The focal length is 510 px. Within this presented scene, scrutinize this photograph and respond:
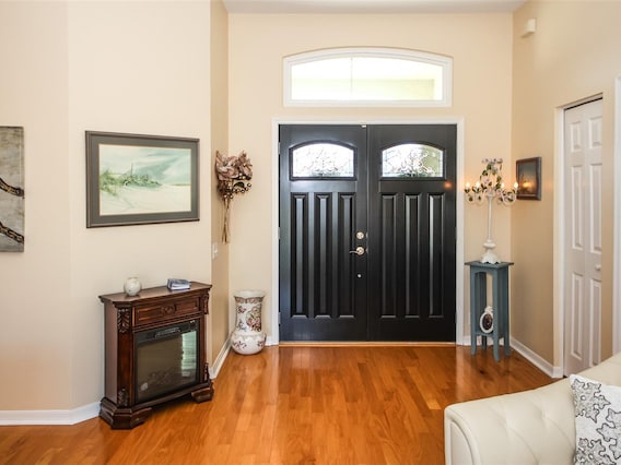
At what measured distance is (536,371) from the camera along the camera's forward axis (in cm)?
413

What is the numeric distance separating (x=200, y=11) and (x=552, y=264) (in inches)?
131

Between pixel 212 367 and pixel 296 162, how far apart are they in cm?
202

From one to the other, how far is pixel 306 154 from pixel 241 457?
2.89 m

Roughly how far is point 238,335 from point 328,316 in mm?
894

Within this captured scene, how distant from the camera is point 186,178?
3791 millimetres

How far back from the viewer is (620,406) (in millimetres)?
1677

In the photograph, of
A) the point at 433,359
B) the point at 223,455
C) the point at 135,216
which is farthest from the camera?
the point at 433,359

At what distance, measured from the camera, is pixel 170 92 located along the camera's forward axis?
3.67 meters

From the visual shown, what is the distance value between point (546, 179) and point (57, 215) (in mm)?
3608

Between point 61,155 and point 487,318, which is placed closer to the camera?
point 61,155

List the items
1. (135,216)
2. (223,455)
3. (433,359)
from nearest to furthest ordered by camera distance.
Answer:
(223,455) → (135,216) → (433,359)

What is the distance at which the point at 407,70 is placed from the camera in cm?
487

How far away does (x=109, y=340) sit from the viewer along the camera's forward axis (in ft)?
10.8

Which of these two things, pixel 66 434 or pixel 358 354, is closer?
pixel 66 434

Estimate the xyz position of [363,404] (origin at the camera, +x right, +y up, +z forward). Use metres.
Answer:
(0.36, -1.17, 3.48)

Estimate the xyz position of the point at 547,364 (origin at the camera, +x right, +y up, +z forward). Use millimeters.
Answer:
(1892, -1053, 4097)

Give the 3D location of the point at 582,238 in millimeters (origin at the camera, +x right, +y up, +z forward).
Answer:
(1968, -44, 3712)

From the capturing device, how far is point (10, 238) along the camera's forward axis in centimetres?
314

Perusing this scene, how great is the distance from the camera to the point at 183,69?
12.3 feet

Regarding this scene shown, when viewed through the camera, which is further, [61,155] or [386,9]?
[386,9]

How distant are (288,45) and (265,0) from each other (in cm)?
47

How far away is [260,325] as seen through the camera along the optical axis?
4.72 meters
